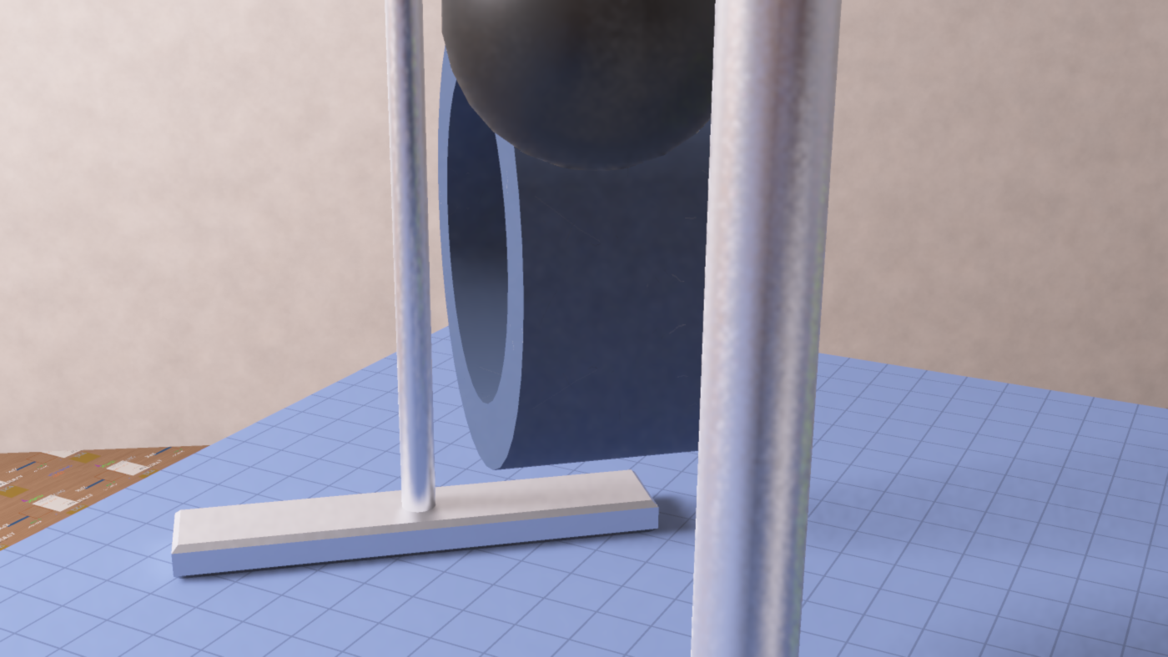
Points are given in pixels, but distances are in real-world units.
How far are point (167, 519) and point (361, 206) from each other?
81.77 inches

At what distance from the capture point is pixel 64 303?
8.230 ft

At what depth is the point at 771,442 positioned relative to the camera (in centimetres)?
13.3

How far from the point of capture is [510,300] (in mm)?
274

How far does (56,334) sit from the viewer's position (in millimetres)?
2524

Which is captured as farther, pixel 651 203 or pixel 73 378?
pixel 73 378

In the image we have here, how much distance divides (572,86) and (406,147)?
0.256m

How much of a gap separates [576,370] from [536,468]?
0.259 metres

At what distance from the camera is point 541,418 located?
0.914 ft

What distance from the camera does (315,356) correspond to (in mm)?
2598

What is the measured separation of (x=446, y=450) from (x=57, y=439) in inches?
88.64

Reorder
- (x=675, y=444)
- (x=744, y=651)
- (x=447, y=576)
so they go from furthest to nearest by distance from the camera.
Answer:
(x=447, y=576), (x=675, y=444), (x=744, y=651)

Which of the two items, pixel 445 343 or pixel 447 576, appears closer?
pixel 447 576

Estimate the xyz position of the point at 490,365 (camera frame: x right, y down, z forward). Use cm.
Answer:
(-2.3, 0.9, 33.4)

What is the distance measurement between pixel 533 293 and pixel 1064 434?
0.369 meters

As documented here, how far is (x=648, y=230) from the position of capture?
0.265 meters

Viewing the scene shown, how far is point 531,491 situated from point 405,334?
0.249 ft

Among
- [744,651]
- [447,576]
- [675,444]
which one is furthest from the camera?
[447,576]

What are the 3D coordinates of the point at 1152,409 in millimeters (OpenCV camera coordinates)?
(243, 35, 592)

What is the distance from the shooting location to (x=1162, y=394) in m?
2.849

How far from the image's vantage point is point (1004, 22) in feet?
8.414

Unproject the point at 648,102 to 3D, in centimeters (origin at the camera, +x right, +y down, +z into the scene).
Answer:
(0.8, -2.9, 17.7)

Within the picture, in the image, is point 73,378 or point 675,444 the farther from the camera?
point 73,378
